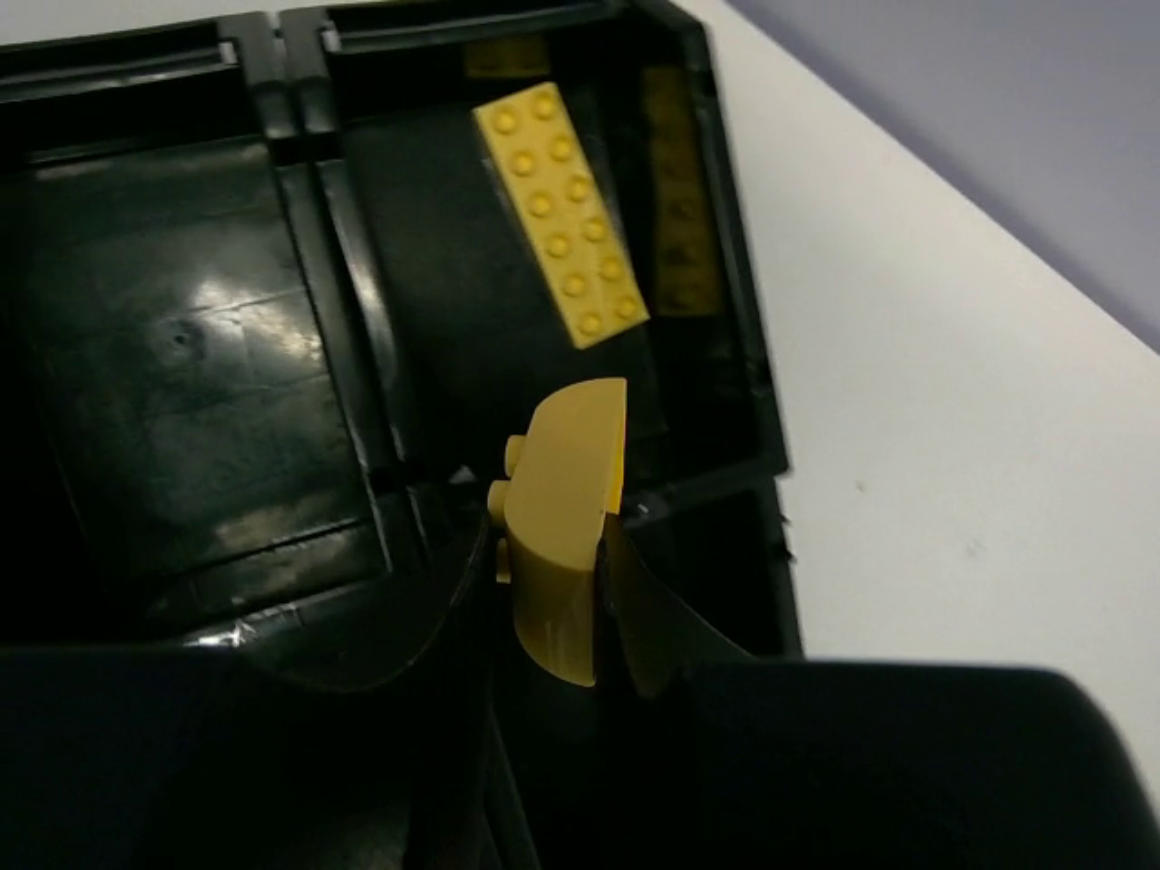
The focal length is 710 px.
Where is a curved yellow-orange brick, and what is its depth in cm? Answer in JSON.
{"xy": [573, 463], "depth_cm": 14.6}
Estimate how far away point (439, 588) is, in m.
0.101
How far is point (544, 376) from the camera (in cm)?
27.6
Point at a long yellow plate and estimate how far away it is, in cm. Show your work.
Position in the image: (559, 218)
Edges: (513, 96), (613, 334)
Apparent span = sqrt((613 - 513)^2 + (334 - 96)^2) = 258 px
True span: about 9.2 cm
Distance = focal length * true span / apparent span = 710 * 9.2 / 258 = 25.3 cm
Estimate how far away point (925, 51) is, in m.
0.285
